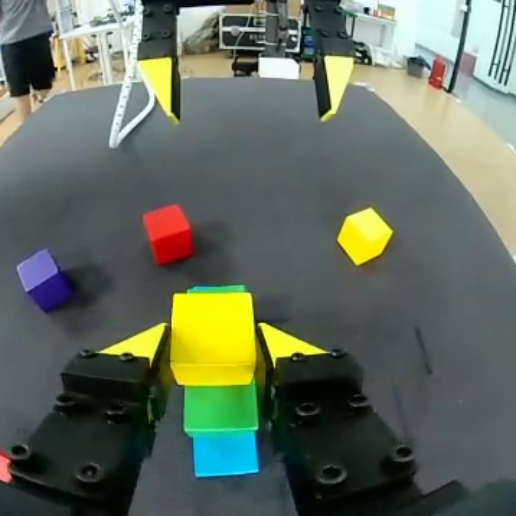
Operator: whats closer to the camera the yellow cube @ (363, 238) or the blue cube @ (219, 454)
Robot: The blue cube.
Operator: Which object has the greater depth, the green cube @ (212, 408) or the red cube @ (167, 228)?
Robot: The red cube.
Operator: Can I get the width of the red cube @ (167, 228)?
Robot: ~1.2 inches.
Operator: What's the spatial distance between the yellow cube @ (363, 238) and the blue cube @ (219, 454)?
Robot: ~7.1 inches.
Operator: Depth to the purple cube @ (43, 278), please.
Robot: ~7.2 inches.
